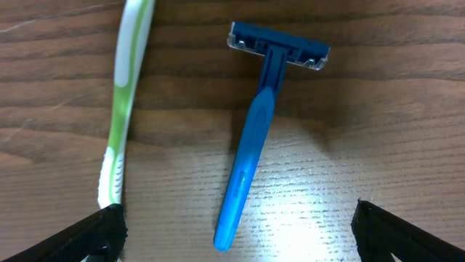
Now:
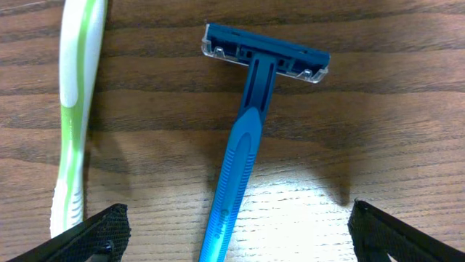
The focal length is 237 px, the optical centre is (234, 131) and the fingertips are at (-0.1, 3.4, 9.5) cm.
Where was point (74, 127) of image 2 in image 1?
[123, 105]
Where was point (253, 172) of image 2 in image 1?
[265, 145]
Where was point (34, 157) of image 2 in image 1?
[85, 131]
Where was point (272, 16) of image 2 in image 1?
[284, 16]
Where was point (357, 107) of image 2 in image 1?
[352, 91]
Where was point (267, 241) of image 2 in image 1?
[276, 208]
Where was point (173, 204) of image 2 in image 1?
[197, 173]
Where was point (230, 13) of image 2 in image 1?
[251, 14]
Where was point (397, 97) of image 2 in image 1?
[386, 83]
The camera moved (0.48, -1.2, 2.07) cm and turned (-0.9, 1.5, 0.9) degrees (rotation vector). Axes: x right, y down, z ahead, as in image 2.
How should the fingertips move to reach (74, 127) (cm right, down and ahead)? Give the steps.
Same point in image 1: (123, 105)
Lens distortion: small
Without the rotation = (123, 105) rotated by (0.9, -1.5, -0.9) degrees = (115, 103)
Parallax in x = 115 - 74 = 41 px
Pixels from centre = 115 - 234 = -119 px
Depth = (focal length * move right - pixels from centre * move ahead) / parallax = (237 * 0.48 - (-119) * 2.07) / 41 = (113.76 - (-246.33)) / 41 = 360.09 / 41 = 8.8 cm
Right of the camera = (x - centre x) * depth / focal length = (74 - 234) * 8.8 / 237 = -5.9 cm
Down from the camera = (y - centre y) * depth / focal length = (127 - 131) * 8.8 / 237 = -0.1 cm
Offset = (right, down, depth) - fingertips = (-5.9, -0.1, 8.8) - (-0.1, 3.4, 9.5) = (-5.8, -3.5, -0.7) cm
Between the fingers? no
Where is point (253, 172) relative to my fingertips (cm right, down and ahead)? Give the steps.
Same point in image 1: (265, 145)
Lens distortion: small
Without the rotation = (265, 145) rotated by (0.9, -1.5, -0.9) degrees = (259, 141)
Parallax in y = 141 - 172 = -31 px
Pixels from centre = 141 - 131 = 10 px
Depth = (focal length * move down - pixels from centre * move ahead) / parallax = (237 * (-1.2) - 10 * 2.07) / (-31) = (-284.4 - 20.7) / (-31) = -305.1 / (-31) = 9.8 cm
Right of the camera = (x - centre x) * depth / focal length = (253 - 234) * 9.8 / 237 = 0.8 cm
Down from the camera = (y - centre y) * depth / focal length = (172 - 131) * 9.8 / 237 = 1.7 cm
Offset = (right, down, depth) - fingertips = (0.8, 1.7, 9.8) - (-0.1, 3.4, 9.5) = (0.9, -1.7, 0.3) cm
Between the fingers? maybe
